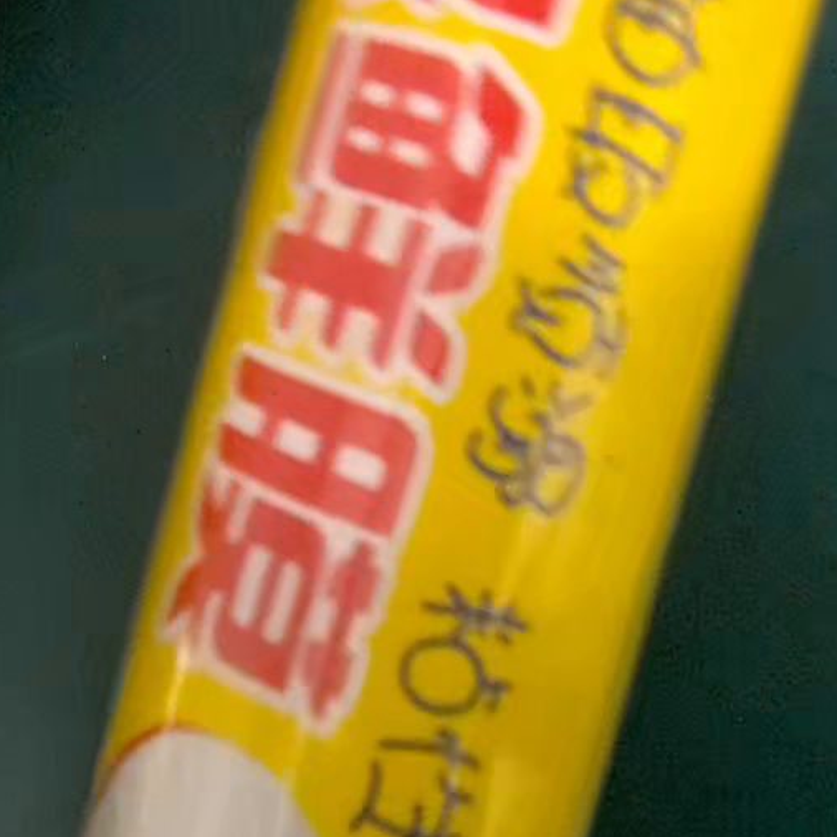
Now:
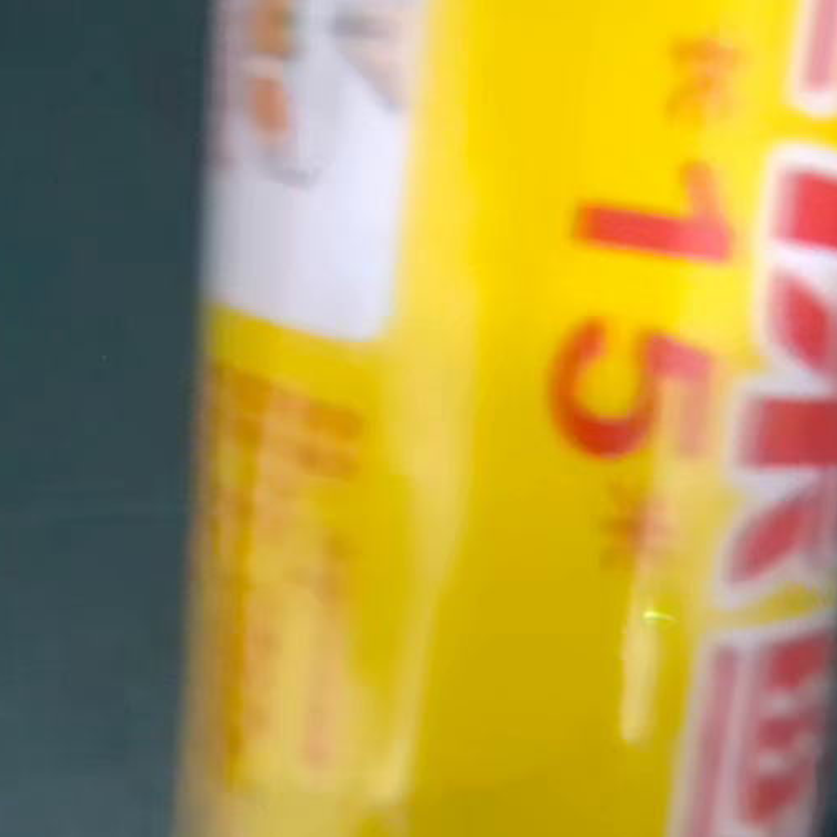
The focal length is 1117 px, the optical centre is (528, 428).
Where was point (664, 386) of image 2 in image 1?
moved
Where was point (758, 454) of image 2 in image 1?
moved
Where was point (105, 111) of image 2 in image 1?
out of view
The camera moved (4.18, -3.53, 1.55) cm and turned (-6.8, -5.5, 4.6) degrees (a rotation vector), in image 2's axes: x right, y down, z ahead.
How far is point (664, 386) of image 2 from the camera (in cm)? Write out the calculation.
Match in image 1: it moved, so can't triangulate
Depth ~ 6.5 cm
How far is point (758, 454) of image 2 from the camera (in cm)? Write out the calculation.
Match in image 1: it moved, so can't triangulate
Depth ~ 6.8 cm
